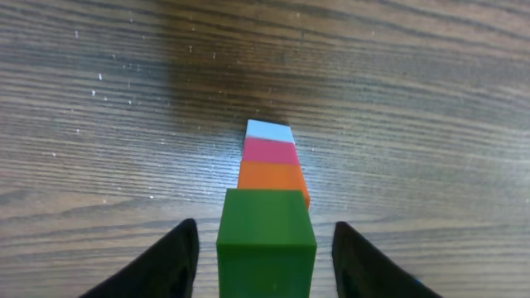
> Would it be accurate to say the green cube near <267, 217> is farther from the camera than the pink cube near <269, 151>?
No.
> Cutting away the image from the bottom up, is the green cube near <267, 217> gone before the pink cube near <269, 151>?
Yes.
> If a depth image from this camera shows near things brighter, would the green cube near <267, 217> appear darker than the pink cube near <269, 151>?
No.
